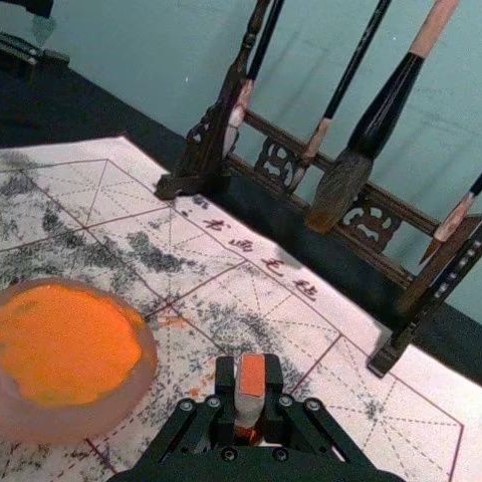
Q: Tell me how wide the orange ink @ (65, 341) is.
A: 6.9cm
